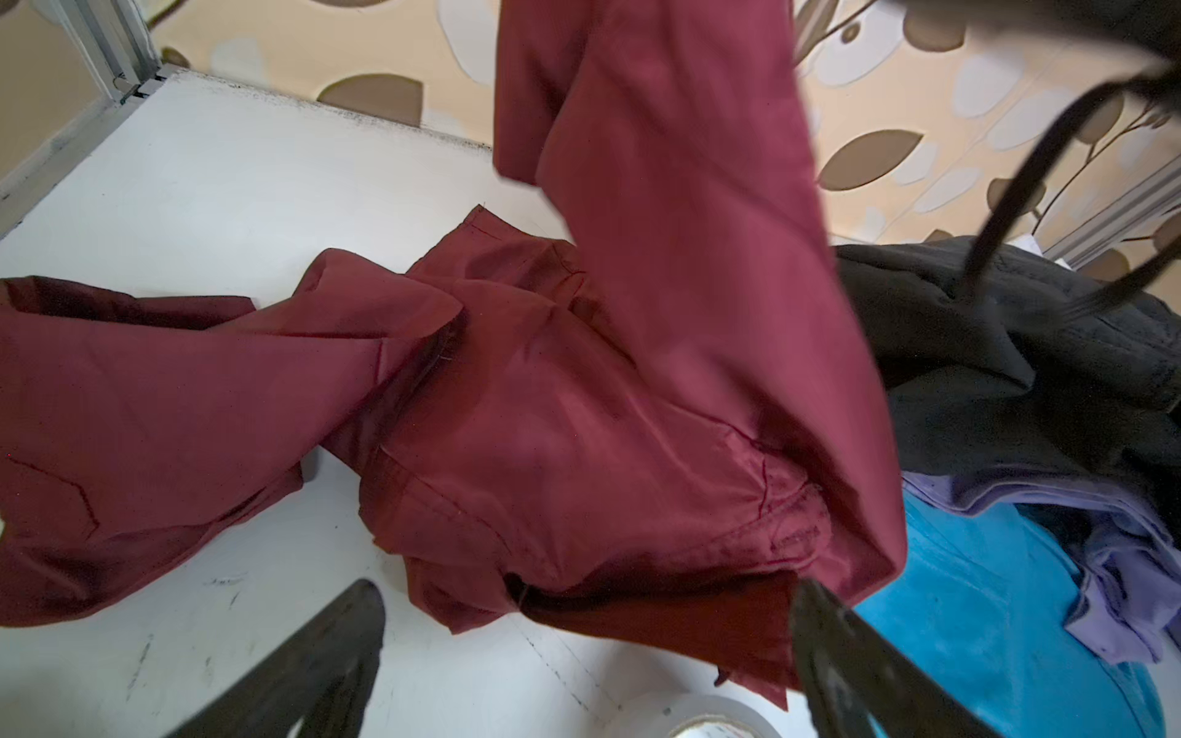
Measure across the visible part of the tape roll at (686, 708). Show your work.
Actual span ≈ 6.8 cm
Opposite edges: (618, 715), (761, 715)
Apparent span = 761 − 618 = 143 px
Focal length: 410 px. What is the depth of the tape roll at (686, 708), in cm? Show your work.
Depth = focal length × actual span / apparent span = 410 × 6.8 / 143 = 19.5 cm
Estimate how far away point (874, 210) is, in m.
0.575
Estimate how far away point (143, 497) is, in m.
0.146
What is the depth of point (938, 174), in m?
0.536
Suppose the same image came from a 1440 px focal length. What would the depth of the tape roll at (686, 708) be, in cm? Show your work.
Depth = focal length × actual span / apparent span = 1440 × 6.8 / 143 = 68.5 cm
